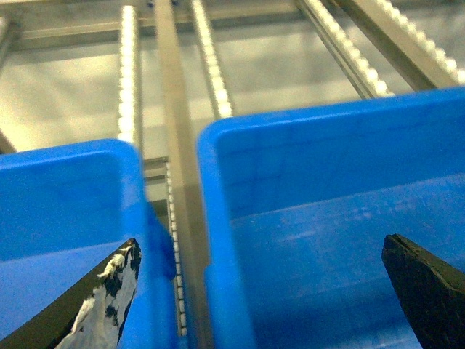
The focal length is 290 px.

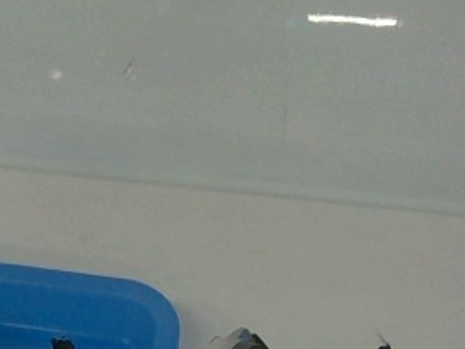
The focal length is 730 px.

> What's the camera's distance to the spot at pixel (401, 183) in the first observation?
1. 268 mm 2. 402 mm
2
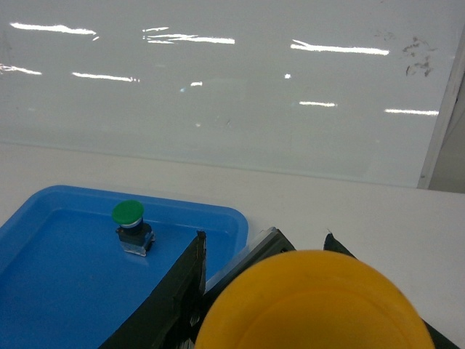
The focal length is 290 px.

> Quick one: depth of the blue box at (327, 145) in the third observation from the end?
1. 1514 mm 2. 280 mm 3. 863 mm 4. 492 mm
2
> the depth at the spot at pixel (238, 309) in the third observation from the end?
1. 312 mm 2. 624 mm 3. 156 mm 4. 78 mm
3
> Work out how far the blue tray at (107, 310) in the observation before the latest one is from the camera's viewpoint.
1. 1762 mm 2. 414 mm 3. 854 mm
2
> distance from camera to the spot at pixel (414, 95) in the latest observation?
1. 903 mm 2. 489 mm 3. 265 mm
2
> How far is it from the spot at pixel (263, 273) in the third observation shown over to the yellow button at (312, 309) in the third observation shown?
13 mm
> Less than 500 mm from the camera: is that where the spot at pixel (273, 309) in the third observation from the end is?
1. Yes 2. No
1
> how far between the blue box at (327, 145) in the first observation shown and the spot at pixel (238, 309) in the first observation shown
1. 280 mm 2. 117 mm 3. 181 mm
3
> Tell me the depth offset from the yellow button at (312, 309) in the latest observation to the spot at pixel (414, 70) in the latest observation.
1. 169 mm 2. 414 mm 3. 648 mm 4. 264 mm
2
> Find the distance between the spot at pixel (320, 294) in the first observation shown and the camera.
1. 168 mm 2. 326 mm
2
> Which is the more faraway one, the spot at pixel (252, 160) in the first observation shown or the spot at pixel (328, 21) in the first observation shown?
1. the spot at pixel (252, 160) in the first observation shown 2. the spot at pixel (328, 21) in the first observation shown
2
